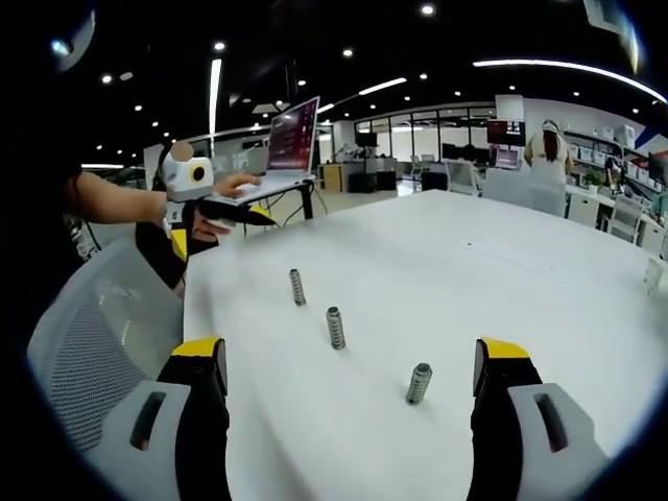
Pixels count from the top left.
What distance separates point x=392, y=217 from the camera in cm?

69.6 cm.

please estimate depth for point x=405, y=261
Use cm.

42.3 cm.

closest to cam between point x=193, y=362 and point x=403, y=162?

Point x=193, y=362.

